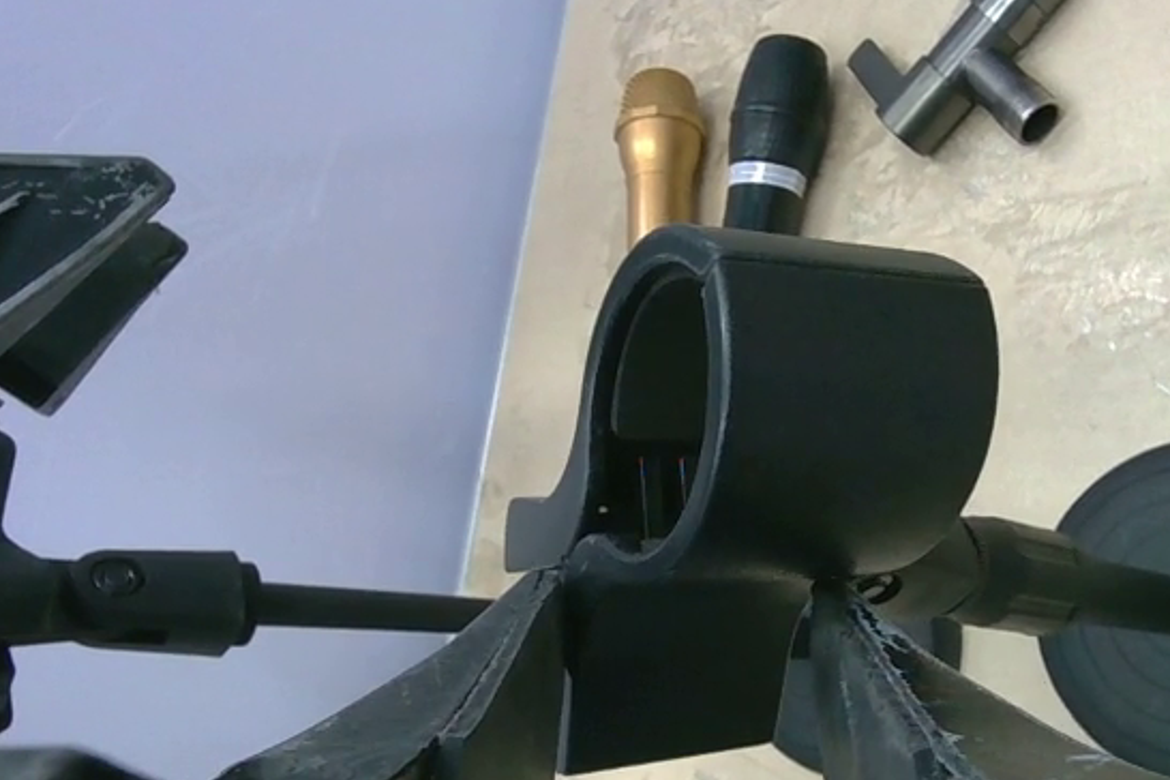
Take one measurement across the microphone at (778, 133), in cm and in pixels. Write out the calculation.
True span ≈ 4.4 cm
Endpoints: (732, 127), (825, 139)
Span in pixels = √((825 − 732)² + (139 − 127)²) = 94 px
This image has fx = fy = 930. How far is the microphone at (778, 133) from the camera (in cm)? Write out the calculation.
Distance from the camera = focal length × true span / span in pixels = 930 × 4.4 / 94 = 43.5 cm
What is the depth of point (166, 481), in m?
0.577
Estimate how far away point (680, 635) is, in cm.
13.7
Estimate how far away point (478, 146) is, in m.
0.693
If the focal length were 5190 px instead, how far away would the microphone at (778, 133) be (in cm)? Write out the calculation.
Distance from the camera = focal length × true span / span in pixels = 5190 × 4.4 / 94 = 242.9 cm
